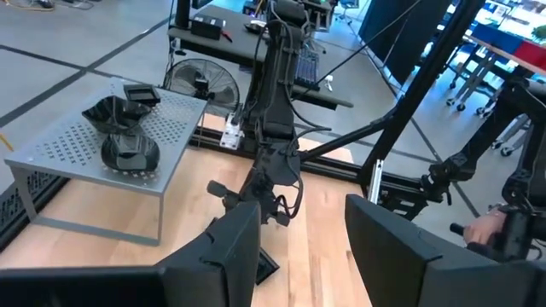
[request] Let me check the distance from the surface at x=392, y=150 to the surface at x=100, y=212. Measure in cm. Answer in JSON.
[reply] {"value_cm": 264.9}
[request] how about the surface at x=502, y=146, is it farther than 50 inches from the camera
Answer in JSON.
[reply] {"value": true}
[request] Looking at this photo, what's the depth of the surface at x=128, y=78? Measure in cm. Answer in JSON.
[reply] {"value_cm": 243.1}
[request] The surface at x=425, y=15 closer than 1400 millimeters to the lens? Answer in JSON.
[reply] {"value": false}
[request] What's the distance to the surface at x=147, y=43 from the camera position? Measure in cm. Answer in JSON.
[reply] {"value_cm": 311.7}
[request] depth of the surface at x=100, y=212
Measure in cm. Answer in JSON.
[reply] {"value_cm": 54.3}
